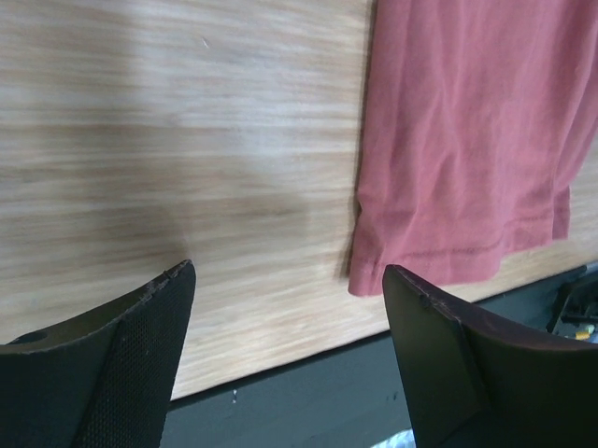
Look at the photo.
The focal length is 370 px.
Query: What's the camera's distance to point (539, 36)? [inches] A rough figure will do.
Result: about 8in
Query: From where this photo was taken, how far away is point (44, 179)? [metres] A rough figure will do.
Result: about 0.12m
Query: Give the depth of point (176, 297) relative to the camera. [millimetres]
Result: about 123mm
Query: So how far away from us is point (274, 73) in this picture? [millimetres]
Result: about 138mm
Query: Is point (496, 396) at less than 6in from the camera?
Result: yes
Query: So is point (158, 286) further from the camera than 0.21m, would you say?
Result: no
